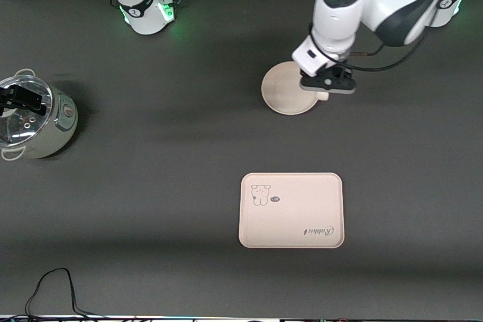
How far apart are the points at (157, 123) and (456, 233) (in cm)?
97.7
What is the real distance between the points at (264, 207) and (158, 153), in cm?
38.3
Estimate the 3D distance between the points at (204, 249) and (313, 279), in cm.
32.2
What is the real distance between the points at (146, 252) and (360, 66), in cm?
89.3
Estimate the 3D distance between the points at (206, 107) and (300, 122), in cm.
31.9
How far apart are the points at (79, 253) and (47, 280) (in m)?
0.11
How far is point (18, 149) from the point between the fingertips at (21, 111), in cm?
38.6
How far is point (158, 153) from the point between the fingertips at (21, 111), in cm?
43.5
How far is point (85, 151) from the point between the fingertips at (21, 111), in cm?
43.6
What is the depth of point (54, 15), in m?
1.31
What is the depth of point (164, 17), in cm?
125.3
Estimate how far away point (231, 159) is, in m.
1.09
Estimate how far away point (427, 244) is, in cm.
97.2
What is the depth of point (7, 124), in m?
1.11
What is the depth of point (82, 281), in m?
0.98
